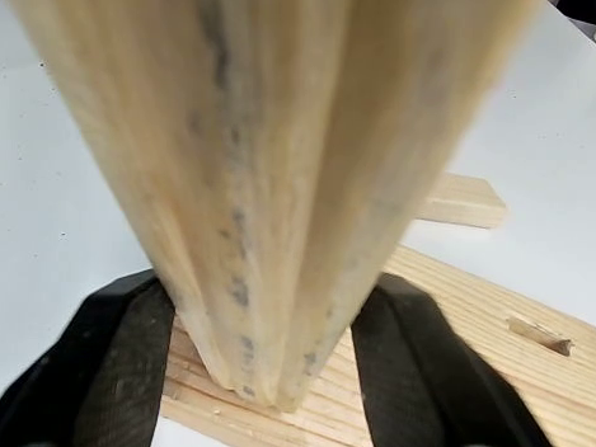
what is distance of the point at <186, 210> to the camera Answer: ~5.7 cm
What's the depth to the point at <140, 304>? Answer: ~7.0 cm
What's the camera depth reading for the point at <217, 74>? Answer: ~4.5 cm
quick check: the point at <355, 6> or the point at <196, 258> closer to cam? Answer: the point at <355, 6>
Tell me the distance from the camera to the point at <437, 81>. Answer: ~4.7 cm
